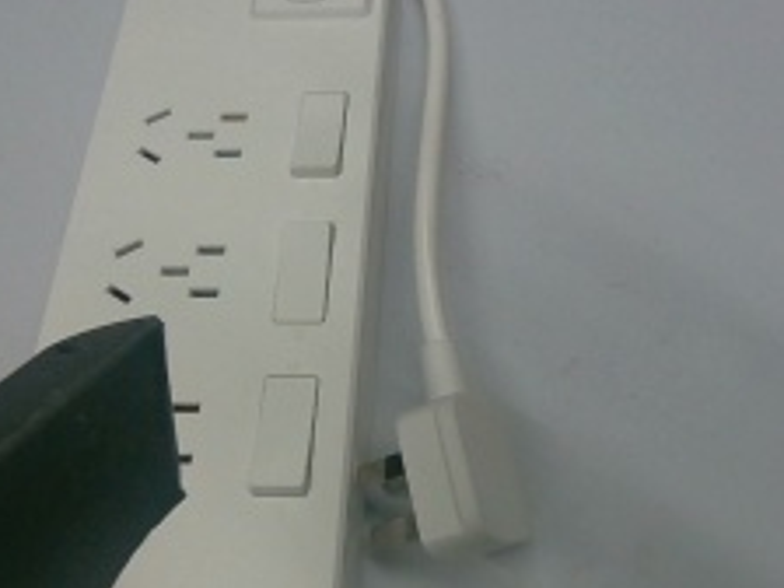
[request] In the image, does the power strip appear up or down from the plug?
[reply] up
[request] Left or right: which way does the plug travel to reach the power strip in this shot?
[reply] left
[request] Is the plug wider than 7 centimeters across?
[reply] No.
